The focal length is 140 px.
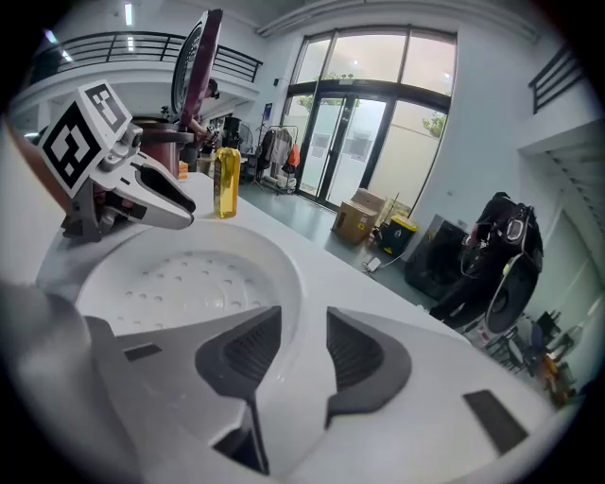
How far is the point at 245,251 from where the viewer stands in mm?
195

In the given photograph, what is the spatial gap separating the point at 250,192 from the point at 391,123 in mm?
3082

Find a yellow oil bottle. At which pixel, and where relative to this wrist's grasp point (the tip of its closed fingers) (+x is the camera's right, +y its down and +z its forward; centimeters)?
(224, 182), offset (-14.8, -16.3, 14.4)

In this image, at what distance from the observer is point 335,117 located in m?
2.325

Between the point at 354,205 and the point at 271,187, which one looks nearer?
the point at 354,205

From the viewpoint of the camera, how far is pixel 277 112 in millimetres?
2851

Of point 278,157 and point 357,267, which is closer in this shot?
point 357,267

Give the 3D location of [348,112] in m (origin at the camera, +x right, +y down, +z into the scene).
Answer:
(0.863, -2.433, 2.137)

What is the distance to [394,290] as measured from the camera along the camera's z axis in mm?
1313

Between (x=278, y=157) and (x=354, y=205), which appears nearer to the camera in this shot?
(x=354, y=205)

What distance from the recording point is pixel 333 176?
2.774 m

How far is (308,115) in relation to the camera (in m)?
2.605

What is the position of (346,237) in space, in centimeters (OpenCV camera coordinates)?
(63.0, -1.6, 203.4)

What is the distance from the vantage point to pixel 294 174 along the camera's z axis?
3184 mm

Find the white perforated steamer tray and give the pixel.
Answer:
(180, 274)

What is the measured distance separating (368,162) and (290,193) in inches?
72.52

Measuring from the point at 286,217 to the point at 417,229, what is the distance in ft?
6.514

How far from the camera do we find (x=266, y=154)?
2849 mm

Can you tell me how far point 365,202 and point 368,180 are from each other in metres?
0.611
